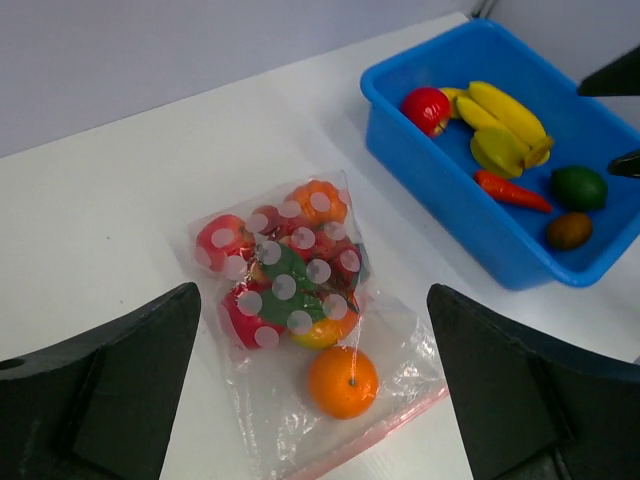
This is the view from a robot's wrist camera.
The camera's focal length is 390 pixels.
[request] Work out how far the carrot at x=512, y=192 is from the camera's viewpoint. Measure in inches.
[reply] 23.4 in
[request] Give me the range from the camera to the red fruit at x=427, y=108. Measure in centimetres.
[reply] 60.0 cm
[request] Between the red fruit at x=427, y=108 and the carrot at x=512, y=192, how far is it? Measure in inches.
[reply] 7.2 in
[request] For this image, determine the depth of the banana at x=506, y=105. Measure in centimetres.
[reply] 62.9 cm
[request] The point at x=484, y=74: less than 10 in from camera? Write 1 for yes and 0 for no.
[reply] 0
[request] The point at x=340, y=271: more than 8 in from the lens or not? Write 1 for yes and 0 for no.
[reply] 1
